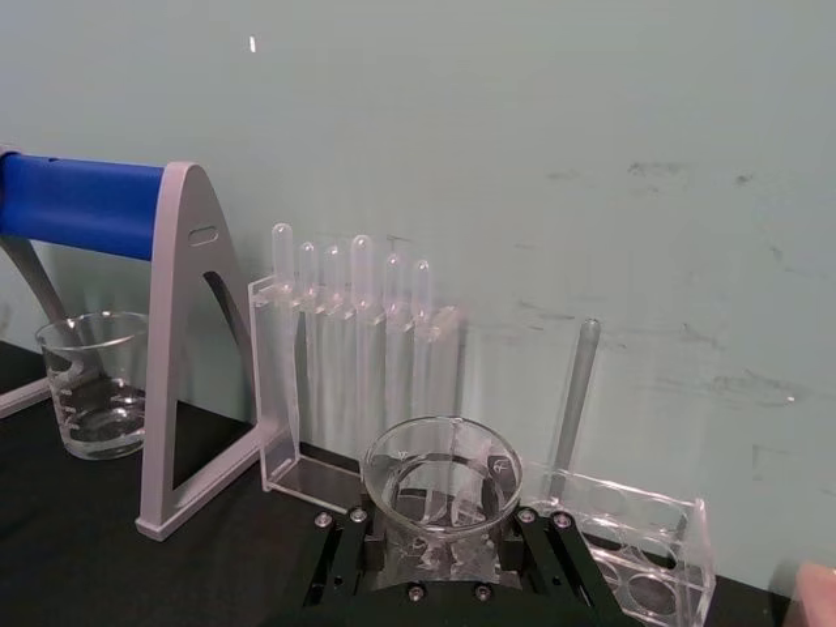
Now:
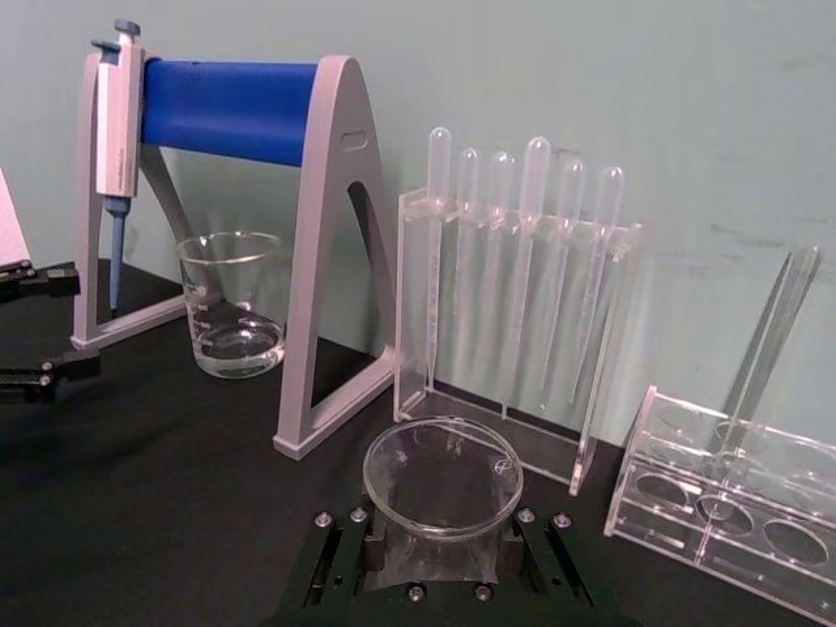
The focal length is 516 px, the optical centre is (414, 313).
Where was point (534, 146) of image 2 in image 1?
[358, 243]
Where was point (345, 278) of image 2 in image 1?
[219, 352]
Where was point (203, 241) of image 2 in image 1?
[71, 323]
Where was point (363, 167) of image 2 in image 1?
[216, 259]
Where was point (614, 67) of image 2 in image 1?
[427, 172]
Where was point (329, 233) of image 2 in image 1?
[182, 321]
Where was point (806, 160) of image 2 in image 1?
[577, 251]
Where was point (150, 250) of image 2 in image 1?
[25, 325]
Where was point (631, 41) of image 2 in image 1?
[438, 151]
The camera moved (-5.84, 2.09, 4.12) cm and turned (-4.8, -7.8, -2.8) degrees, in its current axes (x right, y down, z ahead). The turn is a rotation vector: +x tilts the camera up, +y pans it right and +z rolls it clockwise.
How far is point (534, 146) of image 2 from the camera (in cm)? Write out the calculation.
In image 1: (358, 243)
Lens distortion: small
With the camera's turn undone = (358, 243) rotated by (4.8, 7.8, 2.8) degrees = (433, 198)
Shift in x = 433 - 534 = -101 px
Pixels from centre = 433 - 414 = 19 px
Depth = (focal length * move right - pixels from centre * move ahead) / shift = (516 * (-5.84) - 19 * 4.12) / (-101) = (-3013.44 - 78.28) / (-101) = -3091.72 / (-101) = 30.6 cm
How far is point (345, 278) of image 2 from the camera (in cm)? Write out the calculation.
In image 1: (219, 352)
Lens distortion: small
With the camera's turn undone = (219, 352) rotated by (4.8, 7.8, 2.8) degrees = (296, 300)
Shift in x = 296 - 345 = -49 px
Pixels from centre = 296 - 414 = -118 px
Depth = (focal length * move right - pixels from centre * move ahead) / shift = (516 * (-5.84) - (-118) * 4.12) / (-49) = (-3013.44 - (-486.16)) / (-49) = -2527.28 / (-49) = 51.6 cm
